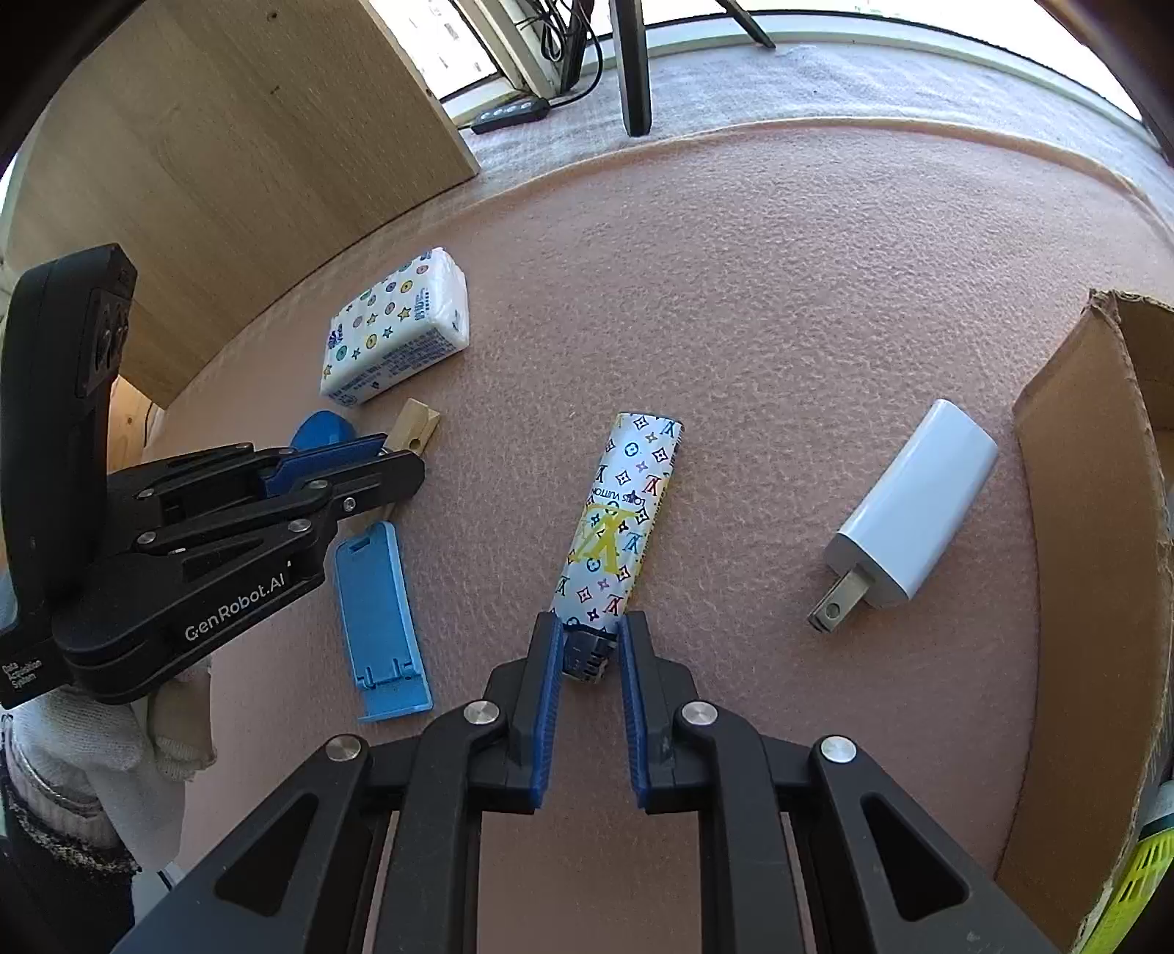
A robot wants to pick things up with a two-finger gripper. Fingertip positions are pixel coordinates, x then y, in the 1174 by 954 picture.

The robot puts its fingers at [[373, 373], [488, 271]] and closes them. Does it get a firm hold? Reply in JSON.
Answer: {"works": false, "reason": "finger_hits_object"}

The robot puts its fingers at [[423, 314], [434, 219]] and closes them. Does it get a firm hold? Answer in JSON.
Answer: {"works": false, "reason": "finger_hits_object"}

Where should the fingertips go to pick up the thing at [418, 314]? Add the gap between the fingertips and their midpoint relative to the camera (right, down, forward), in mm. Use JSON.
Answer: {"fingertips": [[449, 383], [464, 249]], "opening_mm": 87, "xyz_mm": [-61, -94, 188]}

